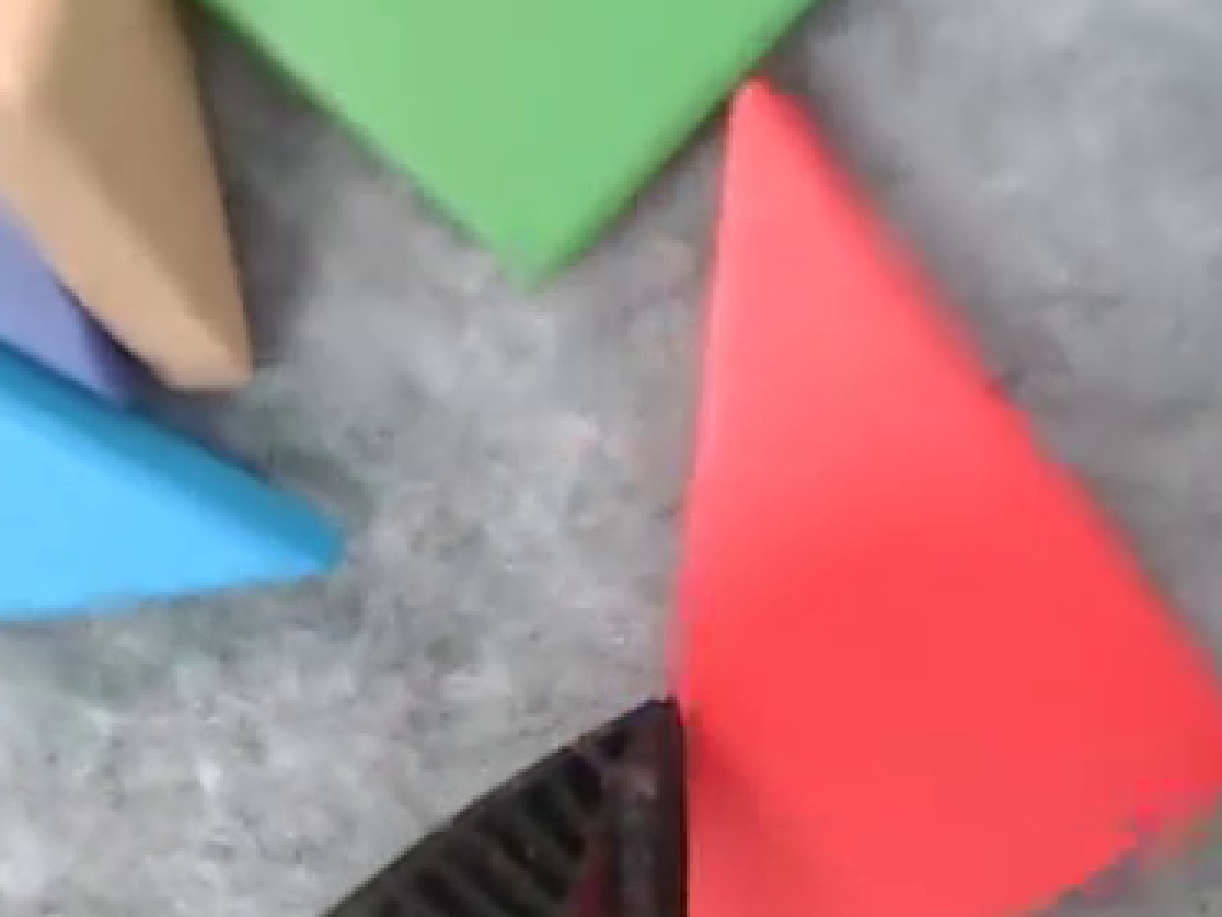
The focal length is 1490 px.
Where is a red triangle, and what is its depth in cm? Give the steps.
Position in the image: (947, 705)
Edges: (677, 606), (1203, 661)
Size in the image = √((1203 - 677)² + (661 - 606)²) = 529 px
Actual size ≈ 4.5 cm
Distance = focal length × actual size / size in the image = 1490 × 4.5 / 529 = 12.7 cm
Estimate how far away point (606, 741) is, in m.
0.11
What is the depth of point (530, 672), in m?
0.13
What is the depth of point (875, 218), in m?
0.12
